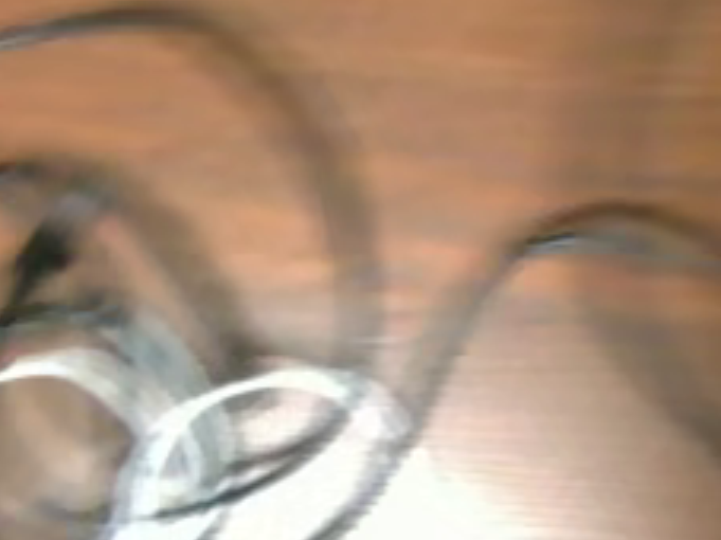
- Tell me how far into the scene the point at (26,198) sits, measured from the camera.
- 389 millimetres.
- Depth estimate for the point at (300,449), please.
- 381 millimetres.
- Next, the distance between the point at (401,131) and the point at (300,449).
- 121 millimetres.
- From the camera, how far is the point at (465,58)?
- 350 millimetres.
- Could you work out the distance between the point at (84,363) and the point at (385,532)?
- 126 millimetres.
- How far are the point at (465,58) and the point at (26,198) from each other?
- 164 millimetres.
